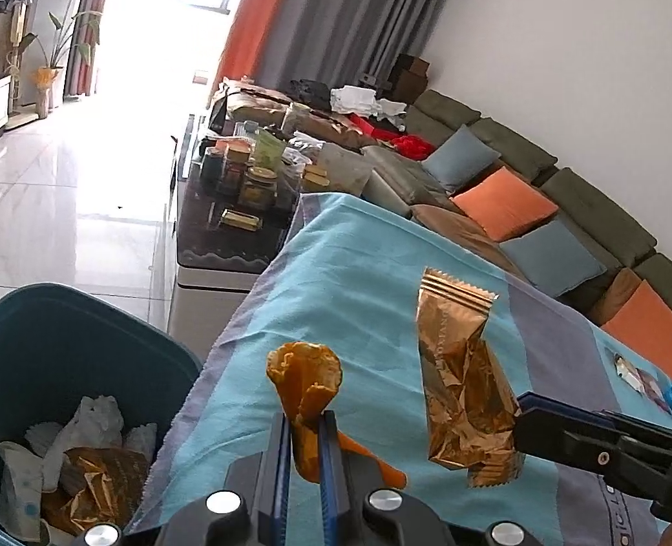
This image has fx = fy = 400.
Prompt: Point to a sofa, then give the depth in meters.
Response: (554, 197), 1.75 m

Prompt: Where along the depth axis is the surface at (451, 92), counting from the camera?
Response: 2.84 m

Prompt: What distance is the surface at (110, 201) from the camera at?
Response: 1.54 m

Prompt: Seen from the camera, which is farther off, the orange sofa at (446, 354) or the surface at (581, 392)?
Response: I can't see the orange sofa here.

